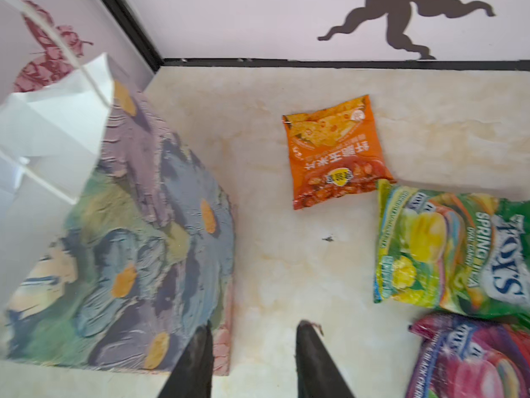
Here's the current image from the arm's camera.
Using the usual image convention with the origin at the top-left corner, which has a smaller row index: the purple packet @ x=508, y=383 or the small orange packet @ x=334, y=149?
the small orange packet

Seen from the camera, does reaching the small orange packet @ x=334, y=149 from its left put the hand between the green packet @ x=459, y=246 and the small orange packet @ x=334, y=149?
no

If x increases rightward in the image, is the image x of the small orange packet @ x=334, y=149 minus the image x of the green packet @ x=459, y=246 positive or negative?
negative

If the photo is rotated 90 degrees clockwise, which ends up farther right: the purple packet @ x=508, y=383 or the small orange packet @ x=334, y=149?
the small orange packet

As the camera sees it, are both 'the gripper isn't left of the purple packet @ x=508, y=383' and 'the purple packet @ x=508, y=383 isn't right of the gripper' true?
no

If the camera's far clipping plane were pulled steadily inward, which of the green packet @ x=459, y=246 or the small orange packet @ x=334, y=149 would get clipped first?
the small orange packet

